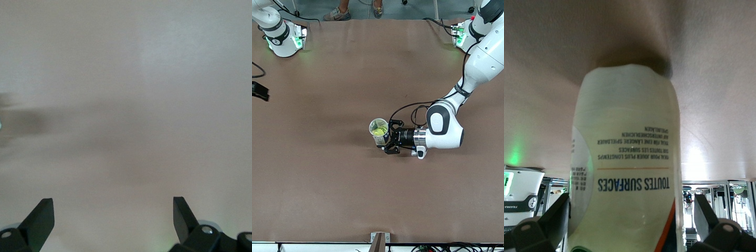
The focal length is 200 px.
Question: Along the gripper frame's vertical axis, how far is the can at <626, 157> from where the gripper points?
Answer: Around 0.051 metres up, I think.

